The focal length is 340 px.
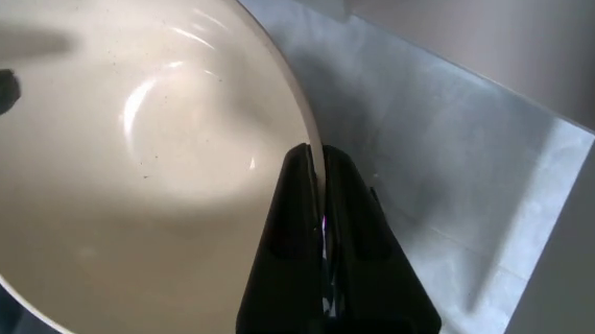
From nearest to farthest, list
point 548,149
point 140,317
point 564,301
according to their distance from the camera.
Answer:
1. point 140,317
2. point 564,301
3. point 548,149

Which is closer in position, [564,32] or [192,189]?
[192,189]

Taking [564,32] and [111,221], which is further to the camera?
[564,32]

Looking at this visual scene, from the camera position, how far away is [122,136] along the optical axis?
17.5 cm

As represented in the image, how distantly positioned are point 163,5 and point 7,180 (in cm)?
10.1

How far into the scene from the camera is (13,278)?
0.14 m

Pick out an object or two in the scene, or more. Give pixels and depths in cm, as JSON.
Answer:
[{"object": "cream bowl", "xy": [138, 157], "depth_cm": 17.9}]

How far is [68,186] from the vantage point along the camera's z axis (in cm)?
16.3

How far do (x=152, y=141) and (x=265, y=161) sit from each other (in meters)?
0.06

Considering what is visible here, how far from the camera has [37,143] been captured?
0.15 m

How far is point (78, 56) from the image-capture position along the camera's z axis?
0.15 m

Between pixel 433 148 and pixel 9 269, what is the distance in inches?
24.08

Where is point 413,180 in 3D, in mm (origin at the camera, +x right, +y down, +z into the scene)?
(217, 24, 642)

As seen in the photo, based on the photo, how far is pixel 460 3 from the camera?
0.47 metres

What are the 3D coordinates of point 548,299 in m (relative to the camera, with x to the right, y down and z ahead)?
(0.334, 0.176, 0.457)

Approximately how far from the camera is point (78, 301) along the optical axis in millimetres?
147

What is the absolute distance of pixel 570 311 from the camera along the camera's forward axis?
0.41 metres

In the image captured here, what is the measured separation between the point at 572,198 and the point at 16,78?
1.970ft
